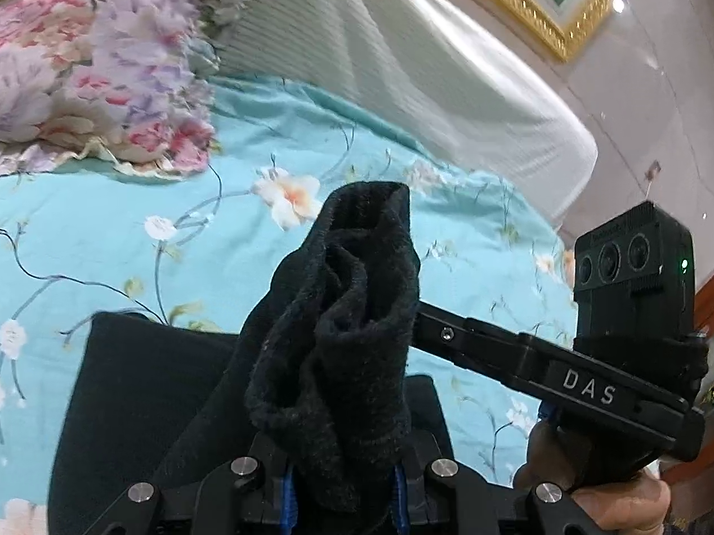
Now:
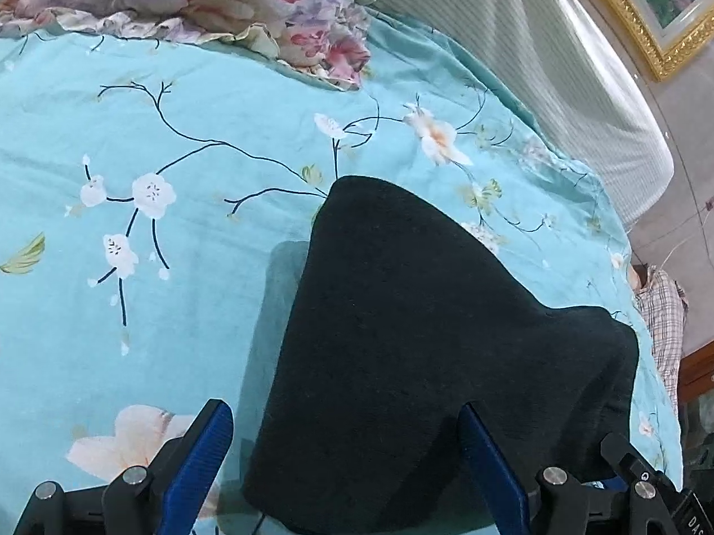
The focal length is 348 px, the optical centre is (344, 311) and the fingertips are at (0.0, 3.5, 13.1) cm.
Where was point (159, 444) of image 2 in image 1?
[30, 524]
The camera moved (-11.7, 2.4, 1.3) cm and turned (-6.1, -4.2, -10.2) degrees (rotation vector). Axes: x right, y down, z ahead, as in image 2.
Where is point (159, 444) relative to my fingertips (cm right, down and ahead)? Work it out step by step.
In image 1: (30, 524)
Lens distortion: too large to triangulate
Depth ≈ 11.8 cm
Right of the camera ≈ -7.4 cm
Down from the camera ≈ 5.3 cm
From the fingertips = (right, down, depth) - fingertips = (-7.4, 5.3, 11.8) - (0.0, 3.5, 13.1) = (-7.4, 1.8, -1.3) cm
Would the fingertips close on that exact spot? no
